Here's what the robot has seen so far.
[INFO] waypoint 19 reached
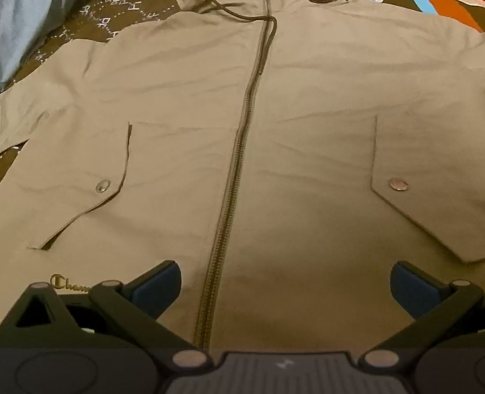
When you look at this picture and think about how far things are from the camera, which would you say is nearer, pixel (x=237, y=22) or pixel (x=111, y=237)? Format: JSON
{"estimate": "pixel (x=111, y=237)"}
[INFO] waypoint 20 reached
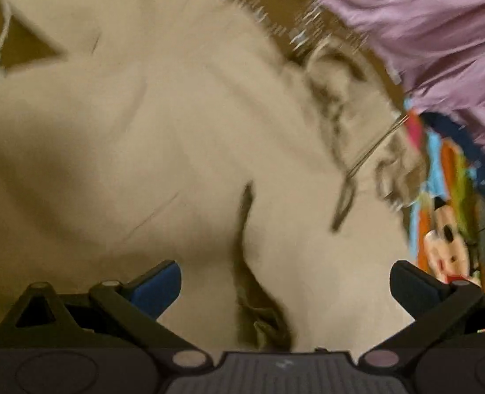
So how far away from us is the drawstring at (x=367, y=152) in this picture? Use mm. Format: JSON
{"estimate_mm": 395}
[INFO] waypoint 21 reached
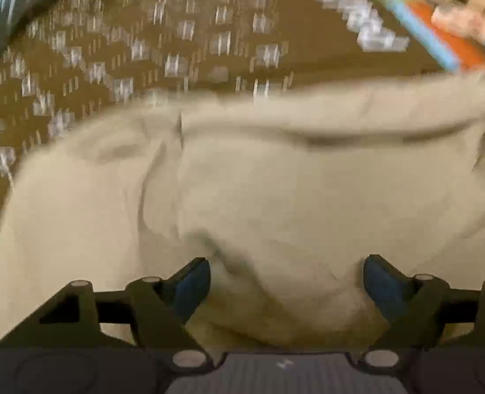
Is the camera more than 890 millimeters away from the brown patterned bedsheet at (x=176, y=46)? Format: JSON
{"estimate": false}
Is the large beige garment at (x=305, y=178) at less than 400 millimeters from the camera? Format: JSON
{"estimate": true}
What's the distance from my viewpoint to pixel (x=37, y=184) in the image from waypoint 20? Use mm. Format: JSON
{"estimate_mm": 137}
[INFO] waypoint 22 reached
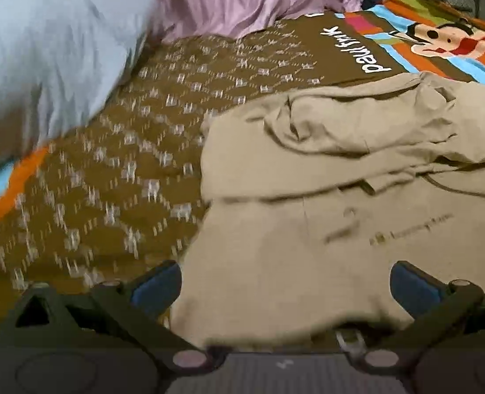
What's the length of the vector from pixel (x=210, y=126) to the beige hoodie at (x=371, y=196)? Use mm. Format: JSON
{"estimate_mm": 317}
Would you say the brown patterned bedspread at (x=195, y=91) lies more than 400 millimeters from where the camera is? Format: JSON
{"estimate": true}
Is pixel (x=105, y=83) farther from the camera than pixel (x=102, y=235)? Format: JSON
{"estimate": true}
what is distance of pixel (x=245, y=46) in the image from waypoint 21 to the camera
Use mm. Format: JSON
{"estimate_mm": 374}
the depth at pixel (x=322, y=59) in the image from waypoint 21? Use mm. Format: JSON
{"estimate_mm": 348}
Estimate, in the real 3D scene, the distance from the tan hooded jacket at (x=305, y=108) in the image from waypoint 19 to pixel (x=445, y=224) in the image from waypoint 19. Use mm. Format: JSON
{"estimate_mm": 167}
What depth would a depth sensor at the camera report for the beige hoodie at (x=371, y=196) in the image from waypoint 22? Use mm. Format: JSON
{"estimate_mm": 347}
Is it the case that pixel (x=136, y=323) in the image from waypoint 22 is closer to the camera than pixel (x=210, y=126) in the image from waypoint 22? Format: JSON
{"estimate": true}
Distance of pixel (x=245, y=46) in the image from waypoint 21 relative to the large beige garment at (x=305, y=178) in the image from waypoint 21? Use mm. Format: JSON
{"estimate_mm": 265}
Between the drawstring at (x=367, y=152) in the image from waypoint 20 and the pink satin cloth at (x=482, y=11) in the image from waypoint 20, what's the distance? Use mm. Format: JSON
{"estimate_mm": 918}
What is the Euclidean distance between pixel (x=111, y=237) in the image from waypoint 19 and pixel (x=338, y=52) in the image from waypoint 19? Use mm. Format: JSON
{"estimate_mm": 304}
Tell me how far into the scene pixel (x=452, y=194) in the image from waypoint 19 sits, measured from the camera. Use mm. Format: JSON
{"estimate_mm": 201}
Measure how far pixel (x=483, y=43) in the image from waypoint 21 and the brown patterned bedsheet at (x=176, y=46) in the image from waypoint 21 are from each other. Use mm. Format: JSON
{"estimate_mm": 482}
